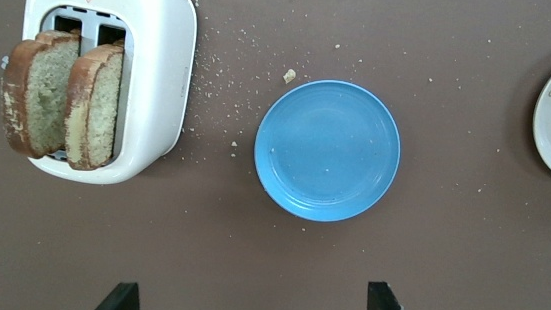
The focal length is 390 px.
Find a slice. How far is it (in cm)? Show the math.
Position in the image: (37, 72)
Endpoints: (26, 154), (46, 31)
Span in pixels = √((46 − 26)² + (154 − 31)²) = 125 px
True span ≈ 10.5 cm
Depth = focal length × true span ÷ span in pixels = 390 × 10.5 ÷ 125 = 32.8 cm
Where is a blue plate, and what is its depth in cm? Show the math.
Position in the image: (328, 140)
Endpoints: (276, 202), (378, 99)
Span in pixels = √((378 − 276)² + (202 − 99)²) = 145 px
True span ≈ 19.7 cm
Depth = focal length × true span ÷ span in pixels = 390 × 19.7 ÷ 145 = 53.0 cm
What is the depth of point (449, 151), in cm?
54.9
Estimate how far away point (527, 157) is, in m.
0.552
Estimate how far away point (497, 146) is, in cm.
54.8
